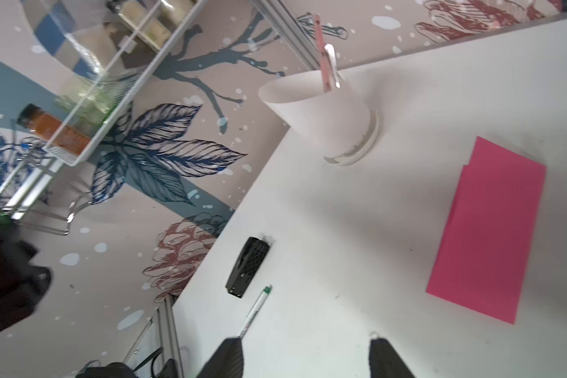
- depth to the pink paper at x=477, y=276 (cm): 25
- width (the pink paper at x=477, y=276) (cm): 8
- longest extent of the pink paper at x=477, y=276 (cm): 14
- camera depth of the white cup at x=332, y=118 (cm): 42
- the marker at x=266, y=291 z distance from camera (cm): 46
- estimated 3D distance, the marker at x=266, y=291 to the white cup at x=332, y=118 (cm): 28
